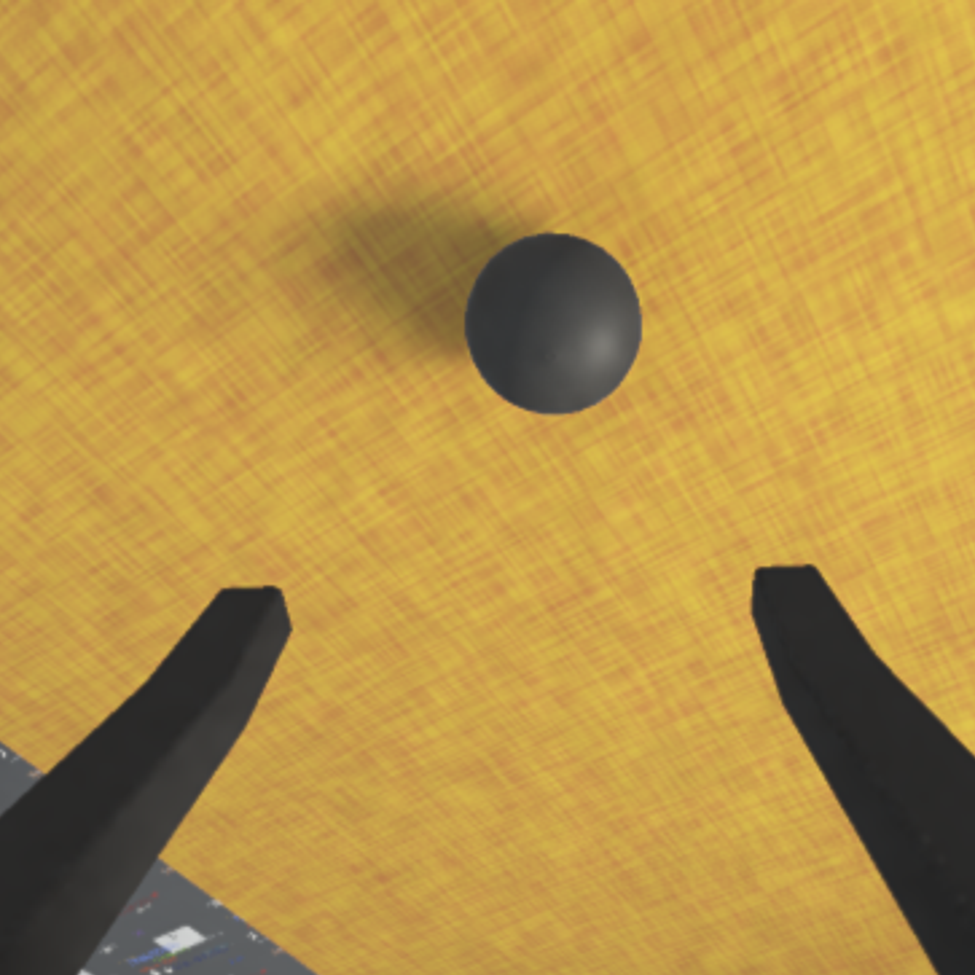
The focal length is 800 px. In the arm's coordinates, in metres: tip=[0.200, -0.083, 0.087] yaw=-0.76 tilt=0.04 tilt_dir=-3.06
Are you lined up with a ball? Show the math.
Ball: pixel (554, 323)
Where the gripper would land: (541, 411)
Gap right in the picture ≈ 0.006 m
Gap up in the picture ≈ 0.026 m
Picture right, in the arm's axes = (cos(yaw), sin(yaw)) = (cos(-0.76), sin(-0.76)) = (0.725, -0.689)
Picture up, in the arm's axes = (-sin(yaw), cos(yaw)) = (0.689, 0.725)
Move = gap right × picture right + gap up × picture up = 0.006 × (0.725, -0.689) + 0.026 × (0.689, 0.725) = (0.022, 0.015) m
Goal = tip + move = (0.200, -0.083) + (0.022, 0.015) = (0.222, -0.068) m
Distance to move = √(0.022² + 0.015²) = 0.027 m
Lined up (within 0.02 m)? 0.027 ≥ 0.02, so no
